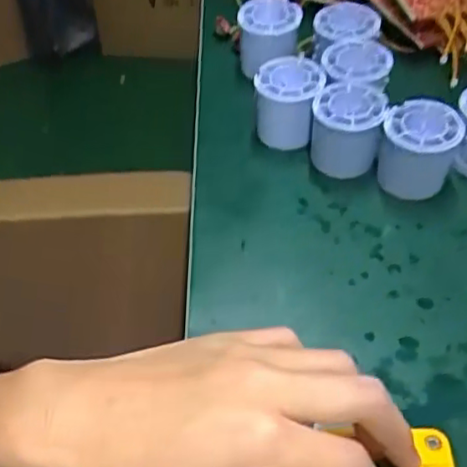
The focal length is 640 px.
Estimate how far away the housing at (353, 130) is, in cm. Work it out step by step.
Edges: (348, 81), (348, 179)
Physical size ≈ 7.7 cm
Size in pixels = 179 - 81 = 98 px
Depth = focal length × physical size / size in pixels = 640 × 7.7 / 98 = 50.3 cm
